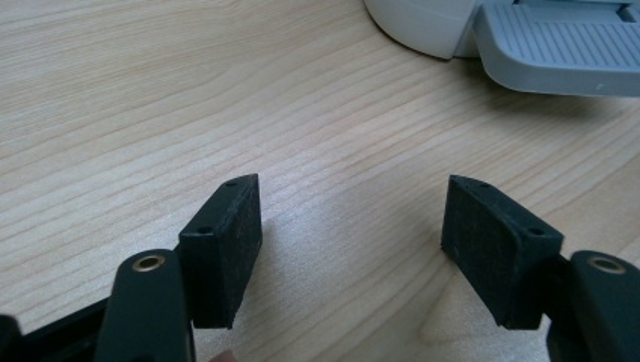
Operator: Which sits further from the lens, pixel <264, 36> or pixel <50, 294>?
Robot: pixel <264, 36>
Operator: Please tell me the depth of pixel <190, 267> as seen from the camera. (Unit: m) No need to be exact. Digits only.
Robot: 0.07
Operator: Can you tell how far pixel <107, 225> is from the camera? (Unit: m) No need to be exact. Digits only.
Robot: 0.11
